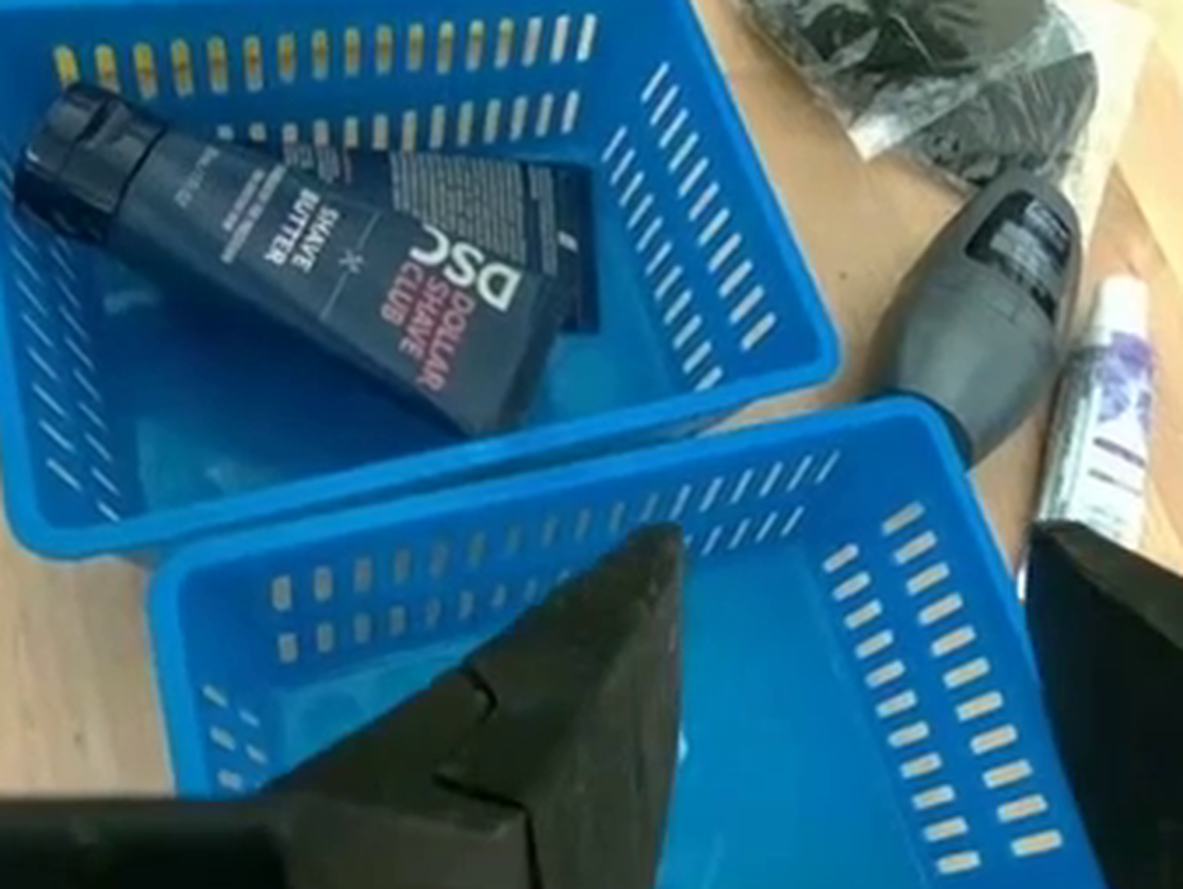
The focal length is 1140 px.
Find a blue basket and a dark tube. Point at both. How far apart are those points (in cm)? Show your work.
Blue basket: pixel (666, 194), depth ≈ 27.7 cm
Dark tube: pixel (302, 257), depth ≈ 21.6 cm
Offset in the image plane ≈ 6.9 cm
Depth offset = 27.7 − 21.6 = 6.1 cm
Straight-line distance = √(offset in the image plane² + depth offset²) = √(6.9² + 6.1²) = 9.2 cm
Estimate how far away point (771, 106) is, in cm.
34.1
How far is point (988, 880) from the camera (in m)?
0.235
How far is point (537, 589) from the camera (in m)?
0.237
